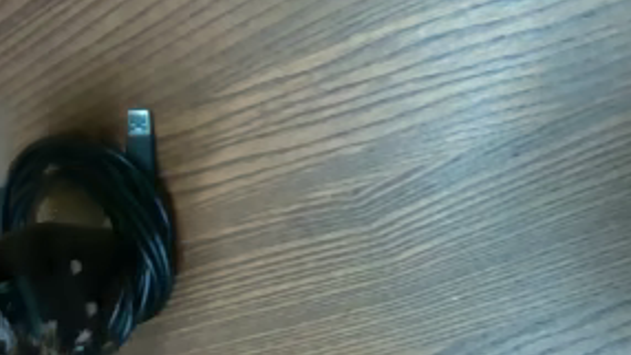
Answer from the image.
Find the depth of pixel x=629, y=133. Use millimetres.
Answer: 318
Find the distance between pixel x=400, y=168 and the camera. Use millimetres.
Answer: 361
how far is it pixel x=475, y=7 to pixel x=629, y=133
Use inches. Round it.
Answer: 4
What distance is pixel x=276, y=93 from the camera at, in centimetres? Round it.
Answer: 38
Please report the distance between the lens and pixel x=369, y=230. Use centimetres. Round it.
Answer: 37
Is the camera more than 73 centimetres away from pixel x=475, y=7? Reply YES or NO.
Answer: NO
